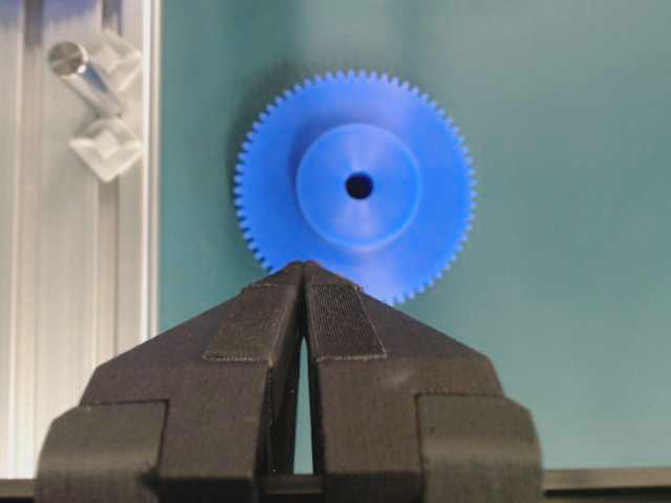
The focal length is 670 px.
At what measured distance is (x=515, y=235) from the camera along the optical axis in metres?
0.302

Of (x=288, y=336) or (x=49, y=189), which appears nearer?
(x=288, y=336)

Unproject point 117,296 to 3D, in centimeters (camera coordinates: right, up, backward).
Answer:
(-8.2, -1.9, -26.6)

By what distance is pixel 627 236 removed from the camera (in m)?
0.304

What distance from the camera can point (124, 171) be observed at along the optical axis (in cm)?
26.5

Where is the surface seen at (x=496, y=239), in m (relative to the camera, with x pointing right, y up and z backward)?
(0.078, 0.003, -0.301)

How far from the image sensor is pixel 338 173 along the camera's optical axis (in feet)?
0.896

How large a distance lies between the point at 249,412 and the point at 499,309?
22.9 cm

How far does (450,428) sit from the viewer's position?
0.286 ft

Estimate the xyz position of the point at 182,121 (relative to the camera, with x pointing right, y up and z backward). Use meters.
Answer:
(-0.062, 0.056, -0.295)

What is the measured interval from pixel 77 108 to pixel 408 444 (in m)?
0.225

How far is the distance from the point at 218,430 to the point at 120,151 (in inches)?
7.65

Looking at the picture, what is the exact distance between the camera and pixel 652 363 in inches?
11.85

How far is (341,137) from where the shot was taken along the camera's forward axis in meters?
0.275

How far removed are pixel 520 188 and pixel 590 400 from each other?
10.1cm

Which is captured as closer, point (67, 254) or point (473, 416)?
point (473, 416)

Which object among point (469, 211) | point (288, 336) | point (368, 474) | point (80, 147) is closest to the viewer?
point (368, 474)

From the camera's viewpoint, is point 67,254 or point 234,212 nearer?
point 67,254

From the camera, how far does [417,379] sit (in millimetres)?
92

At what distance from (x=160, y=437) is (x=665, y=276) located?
285mm

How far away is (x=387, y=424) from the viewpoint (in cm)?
8.8

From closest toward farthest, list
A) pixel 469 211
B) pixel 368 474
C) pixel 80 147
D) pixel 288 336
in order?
pixel 368 474 → pixel 288 336 → pixel 80 147 → pixel 469 211
